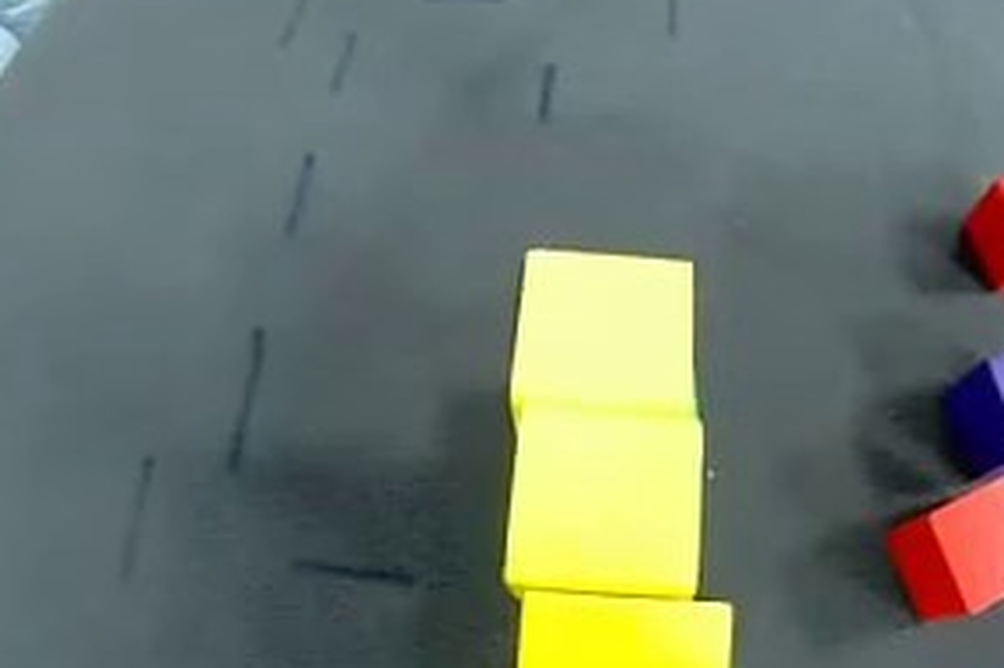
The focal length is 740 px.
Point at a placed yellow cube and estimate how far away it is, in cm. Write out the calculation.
Pixel: (606, 487)
Opposite edges: (513, 497), (702, 510)
Span in pixels = √((702 - 513)² + (510 - 497)²) = 189 px
Physical span ≈ 2.9 cm
Distance = focal length × physical span / span in pixels = 740 × 2.9 / 189 = 11.4 cm
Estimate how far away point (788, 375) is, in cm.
22.5
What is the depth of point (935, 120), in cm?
26.8
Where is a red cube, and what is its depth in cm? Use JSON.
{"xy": [967, 554], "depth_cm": 17.9}
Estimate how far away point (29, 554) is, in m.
0.186
